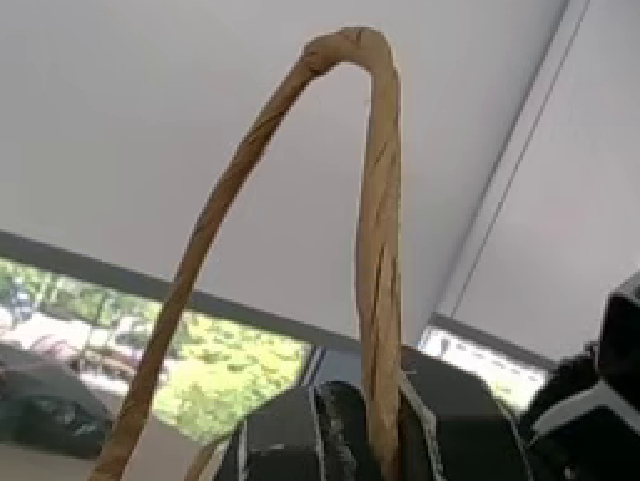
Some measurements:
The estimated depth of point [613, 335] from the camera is 24 centimeters.
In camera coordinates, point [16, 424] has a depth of 69 centimeters.
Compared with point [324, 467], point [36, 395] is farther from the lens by 63 centimeters.
